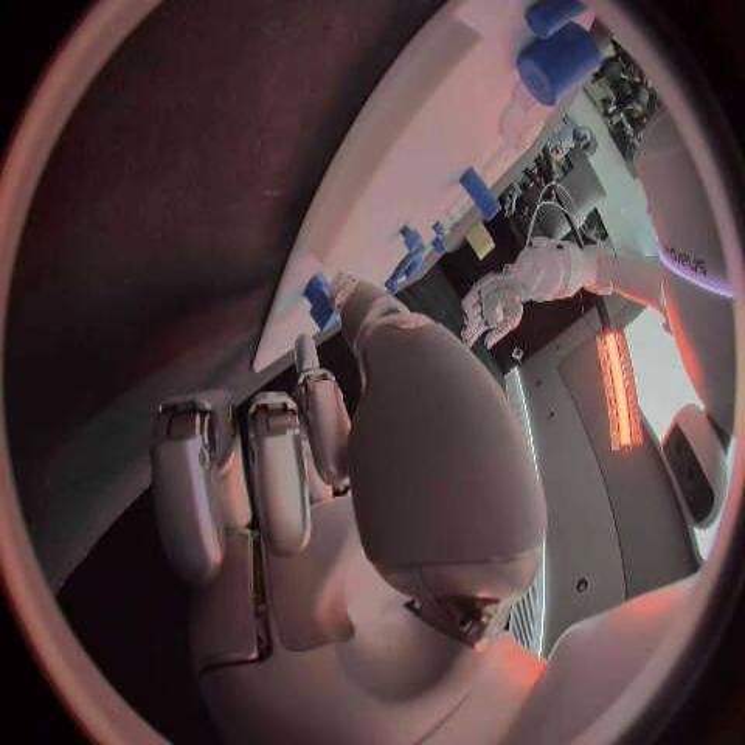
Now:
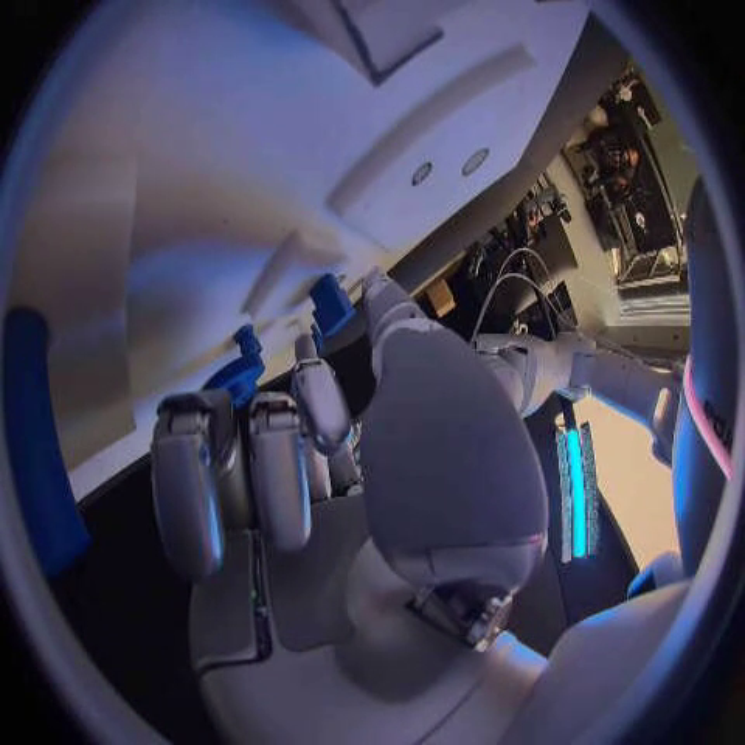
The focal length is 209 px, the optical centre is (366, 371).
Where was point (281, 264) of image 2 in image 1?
[460, 197]
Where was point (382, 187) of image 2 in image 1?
[491, 170]
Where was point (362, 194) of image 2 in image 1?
[487, 174]
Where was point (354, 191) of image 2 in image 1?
[485, 173]
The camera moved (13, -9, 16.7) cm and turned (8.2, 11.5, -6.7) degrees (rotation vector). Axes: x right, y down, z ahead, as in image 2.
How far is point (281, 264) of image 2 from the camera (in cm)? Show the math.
Same point in image 1: (460, 197)
Lens distortion: too large to triangulate
Estimated depth ≈ 9.0 cm
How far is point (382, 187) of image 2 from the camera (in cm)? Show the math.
Same point in image 1: (491, 170)
Lens distortion: too large to triangulate
Estimated depth ≈ 8.1 cm
